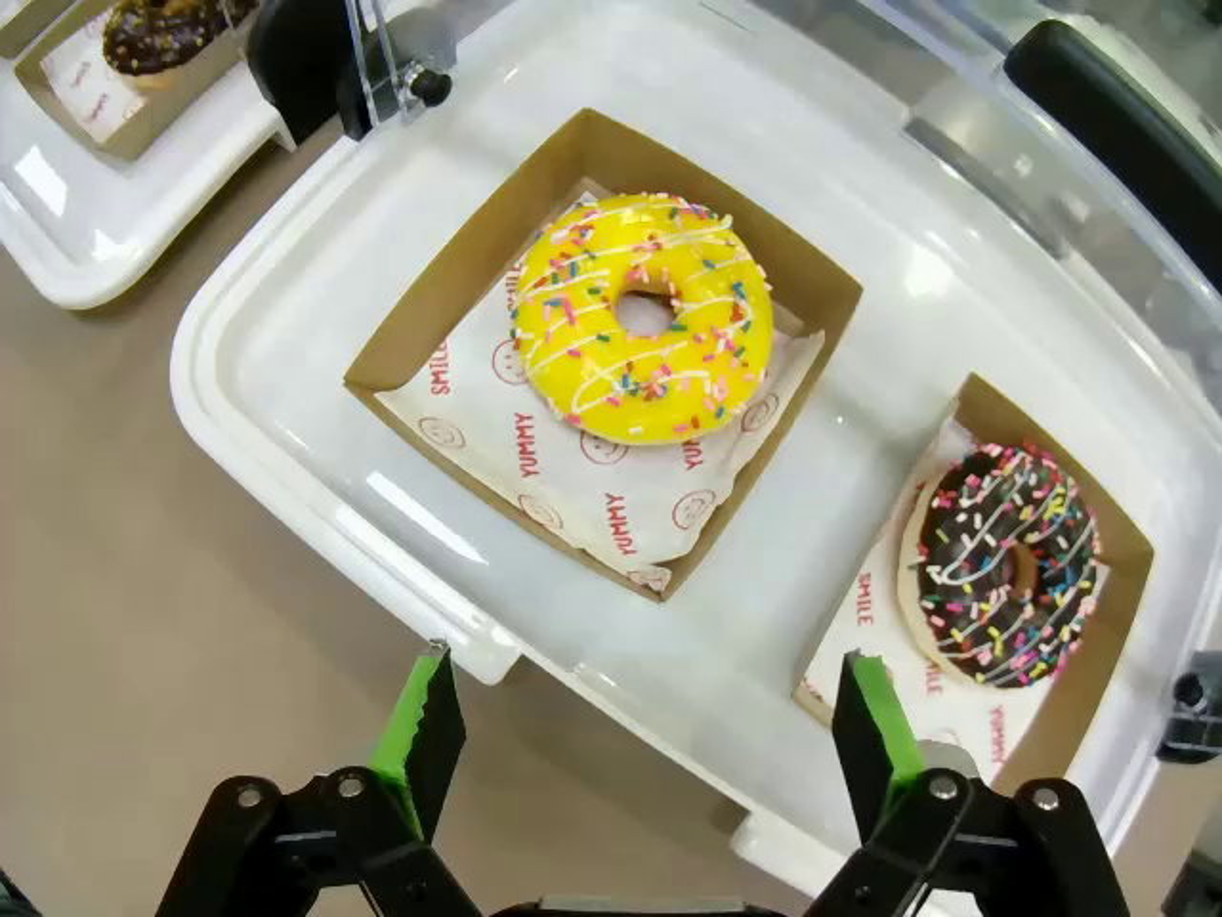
Looking from the camera, where would a wedge on the yellow sprinkled donut near column 673, row 386 stop it from drifting sideways into the chocolate donut near column 999, row 583, right or left?
right

Counting objects from the left edge of the photo, would the yellow sprinkled donut near column 673, row 386 be counted before the chocolate donut near column 999, row 583?
yes

Suppose you tipped the photo onto its side so its top edge faced right. Which of the chocolate donut near column 999, row 583 or the yellow sprinkled donut near column 673, row 386 would sit nearer the left edge?
the chocolate donut

